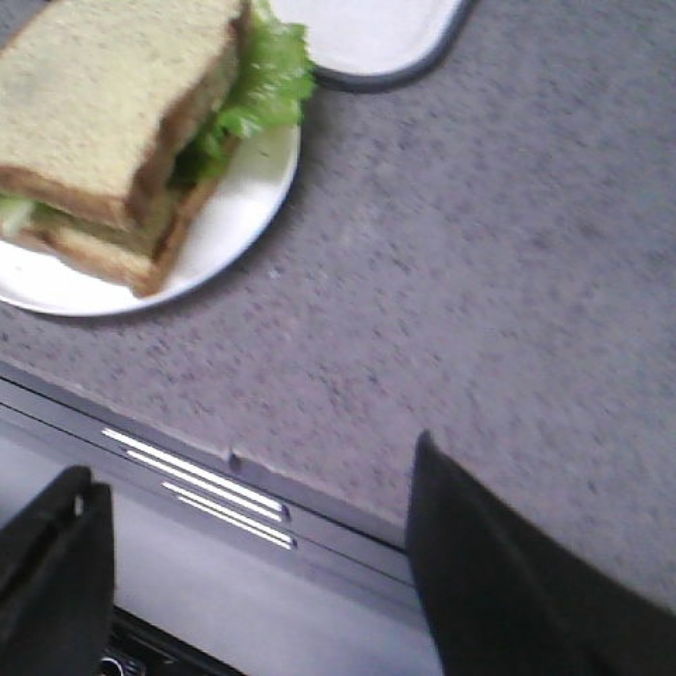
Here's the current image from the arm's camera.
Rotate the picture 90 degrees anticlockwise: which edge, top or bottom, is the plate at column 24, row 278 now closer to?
bottom
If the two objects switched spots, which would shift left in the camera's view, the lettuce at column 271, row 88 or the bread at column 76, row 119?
the lettuce
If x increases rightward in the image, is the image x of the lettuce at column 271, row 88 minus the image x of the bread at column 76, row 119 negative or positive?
positive
